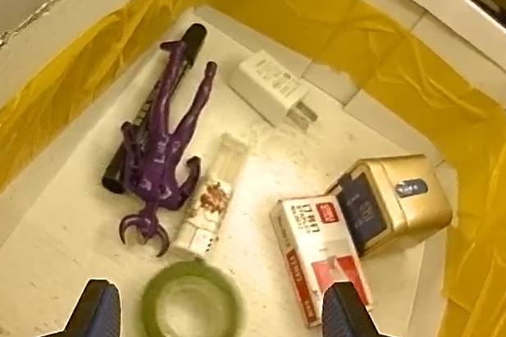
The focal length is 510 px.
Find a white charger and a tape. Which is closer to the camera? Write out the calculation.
White charger: pixel (268, 91), depth ≈ 29.9 cm
Tape: pixel (194, 312), depth ≈ 23.0 cm
Comparison: 23.0 < 29.9
Closer to the camera: tape
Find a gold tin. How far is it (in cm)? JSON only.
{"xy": [395, 193], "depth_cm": 25.5}
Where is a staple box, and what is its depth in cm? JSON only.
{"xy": [309, 251], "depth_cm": 25.5}
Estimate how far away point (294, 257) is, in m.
0.256
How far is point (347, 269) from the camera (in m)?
0.257
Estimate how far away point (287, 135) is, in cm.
31.1
